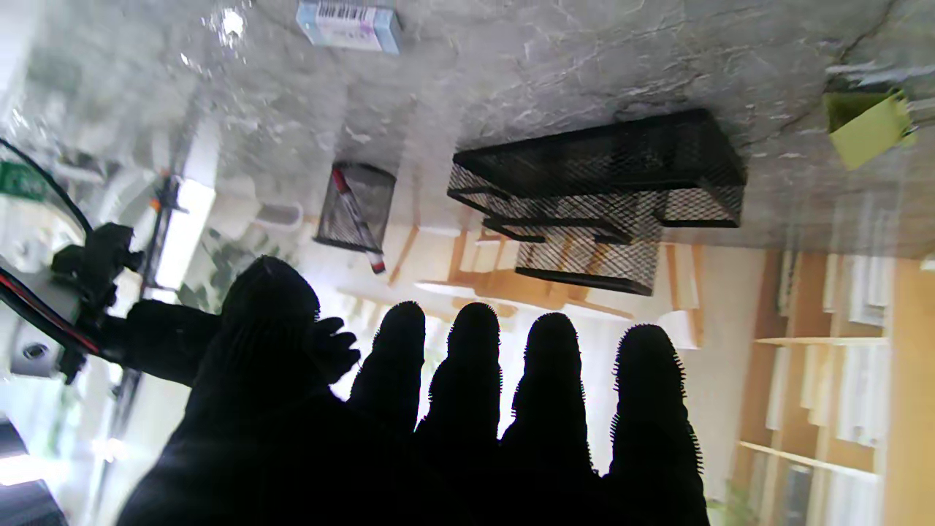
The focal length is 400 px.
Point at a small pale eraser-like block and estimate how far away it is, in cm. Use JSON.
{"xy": [339, 24], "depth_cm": 20.6}
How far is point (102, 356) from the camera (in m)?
0.28
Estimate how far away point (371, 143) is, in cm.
38.8
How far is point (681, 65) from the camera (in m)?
0.19
